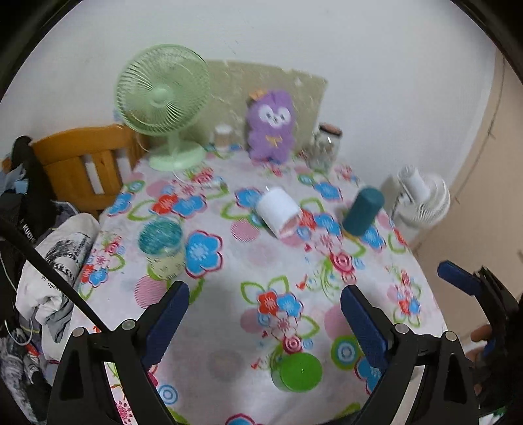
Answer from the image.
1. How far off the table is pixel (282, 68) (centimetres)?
28.2
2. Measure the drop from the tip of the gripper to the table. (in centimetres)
15.7
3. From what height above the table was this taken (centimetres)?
27.4
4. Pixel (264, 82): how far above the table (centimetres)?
22.4
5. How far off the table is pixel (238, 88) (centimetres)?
19.5
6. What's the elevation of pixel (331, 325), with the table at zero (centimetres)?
0.0
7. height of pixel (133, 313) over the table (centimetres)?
0.0
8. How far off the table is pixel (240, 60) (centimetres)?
29.0
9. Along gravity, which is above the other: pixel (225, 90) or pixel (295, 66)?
pixel (295, 66)
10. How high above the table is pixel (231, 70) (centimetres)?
25.4
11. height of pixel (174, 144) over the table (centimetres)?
5.2
